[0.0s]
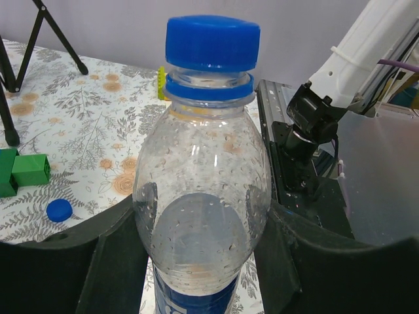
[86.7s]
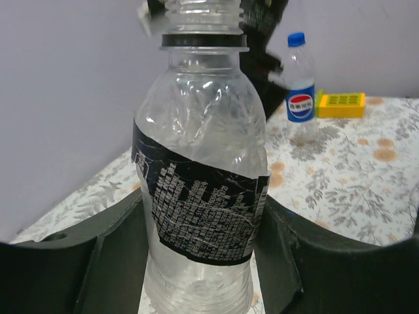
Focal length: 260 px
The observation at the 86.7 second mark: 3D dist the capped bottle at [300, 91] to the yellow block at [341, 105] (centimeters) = 17.6
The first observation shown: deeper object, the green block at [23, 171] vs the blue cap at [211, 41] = green block
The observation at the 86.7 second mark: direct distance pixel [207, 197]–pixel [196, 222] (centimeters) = 1.2
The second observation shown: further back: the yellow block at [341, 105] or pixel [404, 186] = yellow block at [341, 105]
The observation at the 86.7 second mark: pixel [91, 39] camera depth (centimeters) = 67.0
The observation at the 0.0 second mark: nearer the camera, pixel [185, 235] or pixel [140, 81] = pixel [185, 235]
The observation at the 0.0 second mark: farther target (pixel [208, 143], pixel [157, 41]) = pixel [157, 41]
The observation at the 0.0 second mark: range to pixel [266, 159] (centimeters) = 10.4
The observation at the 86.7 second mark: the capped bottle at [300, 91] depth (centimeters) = 50.2
